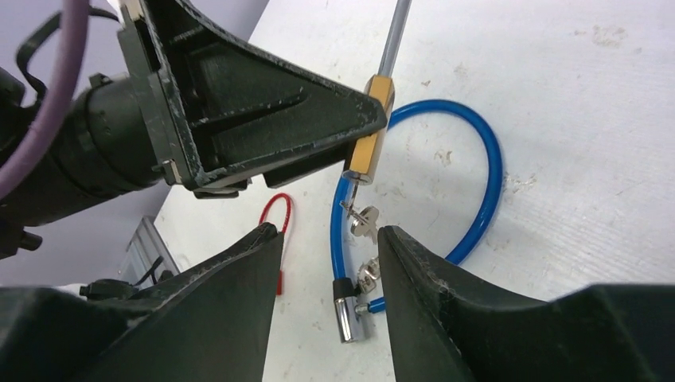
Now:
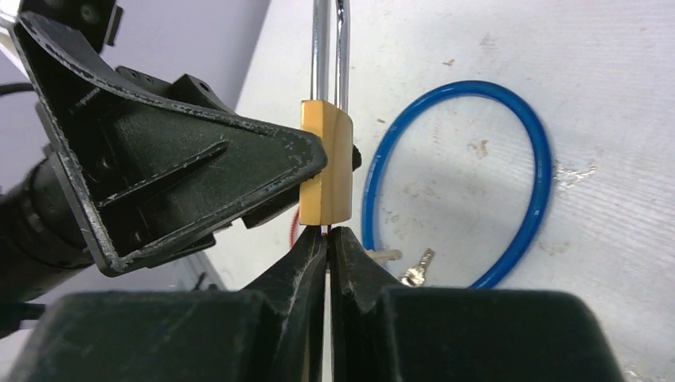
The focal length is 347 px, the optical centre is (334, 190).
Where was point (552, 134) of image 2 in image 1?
[505, 151]
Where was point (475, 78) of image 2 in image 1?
[447, 98]
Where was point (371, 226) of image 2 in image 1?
[340, 219]
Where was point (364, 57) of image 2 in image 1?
[350, 69]
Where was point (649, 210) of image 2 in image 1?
[572, 216]
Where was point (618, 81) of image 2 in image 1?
[558, 114]
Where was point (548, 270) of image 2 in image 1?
[491, 263]
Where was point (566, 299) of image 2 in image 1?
on the gripper
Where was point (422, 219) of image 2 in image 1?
[387, 215]
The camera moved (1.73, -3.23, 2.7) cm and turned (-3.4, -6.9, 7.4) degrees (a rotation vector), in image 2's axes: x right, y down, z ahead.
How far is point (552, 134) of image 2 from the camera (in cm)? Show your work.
In image 1: (505, 151)
Lens distortion: small
Corrected for the turn = (505, 151) rotated by (3.4, 6.9, -7.4) degrees = (554, 100)
Shift in y = 100 − 134 = -34 px
Pixels from centre = 100 − 190 = -90 px
Depth = (focal length × move down − pixels from centre × move ahead) ÷ shift = (347 × (-3.23) − (-90) × 2.7) ÷ (-34) = (-1120.81 − (-243)) ÷ (-34) = -877.81 ÷ (-34) = 25.8 cm
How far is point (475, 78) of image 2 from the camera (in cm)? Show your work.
In image 1: (447, 98)
Lens distortion: small
Corrected for the turn = (447, 98) rotated by (3.4, 6.9, -7.4) degrees = (483, 53)
Shift in y = 53 − 78 = -25 px
Pixels from centre = 53 − 190 = -137 px
Depth = (focal length × move down − pixels from centre × move ahead) ÷ shift = (347 × (-3.23) − (-137) × 2.7) ÷ (-25) = (-1120.81 − (-369.9)) ÷ (-25) = -750.91 ÷ (-25) = 30.0 cm
